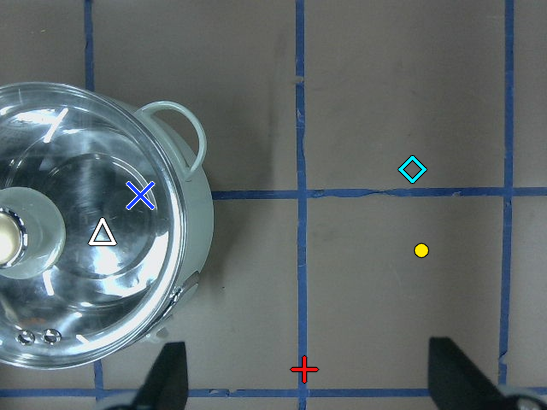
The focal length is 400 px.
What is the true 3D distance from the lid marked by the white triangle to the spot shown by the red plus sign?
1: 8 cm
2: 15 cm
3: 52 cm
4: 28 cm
4
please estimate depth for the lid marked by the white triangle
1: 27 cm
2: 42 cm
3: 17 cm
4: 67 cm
2
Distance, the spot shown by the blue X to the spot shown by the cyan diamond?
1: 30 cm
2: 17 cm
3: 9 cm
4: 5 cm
1
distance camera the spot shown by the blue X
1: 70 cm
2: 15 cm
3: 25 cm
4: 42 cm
4
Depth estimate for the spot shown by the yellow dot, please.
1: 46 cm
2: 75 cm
1
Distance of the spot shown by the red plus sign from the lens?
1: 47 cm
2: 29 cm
1
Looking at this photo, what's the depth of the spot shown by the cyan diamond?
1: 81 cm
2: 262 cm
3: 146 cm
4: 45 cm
4
